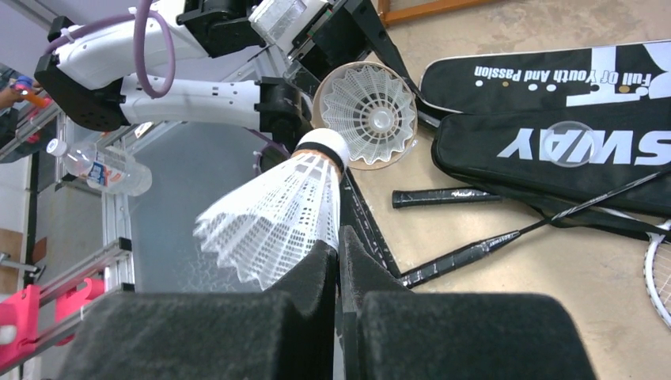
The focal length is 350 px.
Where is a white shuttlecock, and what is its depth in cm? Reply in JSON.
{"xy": [369, 114], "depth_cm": 21.6}
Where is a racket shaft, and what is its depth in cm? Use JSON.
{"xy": [457, 194], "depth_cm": 49.3}
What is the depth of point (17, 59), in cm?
64.1
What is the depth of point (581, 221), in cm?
42.6
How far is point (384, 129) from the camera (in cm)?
21.8
